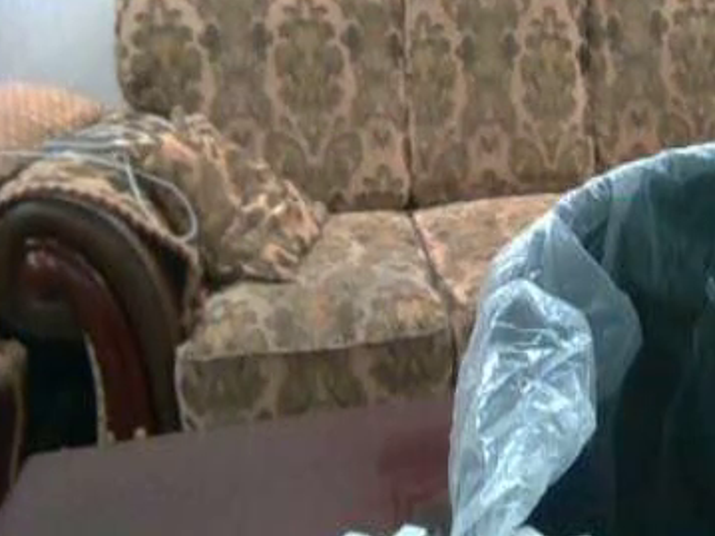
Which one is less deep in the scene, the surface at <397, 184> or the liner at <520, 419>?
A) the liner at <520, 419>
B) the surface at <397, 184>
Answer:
A) the liner at <520, 419>
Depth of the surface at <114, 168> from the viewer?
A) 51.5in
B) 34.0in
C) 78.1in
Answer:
A) 51.5in
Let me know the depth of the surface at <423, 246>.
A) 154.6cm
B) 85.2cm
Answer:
A) 154.6cm
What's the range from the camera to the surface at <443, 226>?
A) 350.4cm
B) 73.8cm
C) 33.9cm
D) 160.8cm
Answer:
D) 160.8cm
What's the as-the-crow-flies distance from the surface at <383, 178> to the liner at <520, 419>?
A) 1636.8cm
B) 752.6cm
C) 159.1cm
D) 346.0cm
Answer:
C) 159.1cm
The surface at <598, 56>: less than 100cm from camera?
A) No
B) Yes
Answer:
A) No
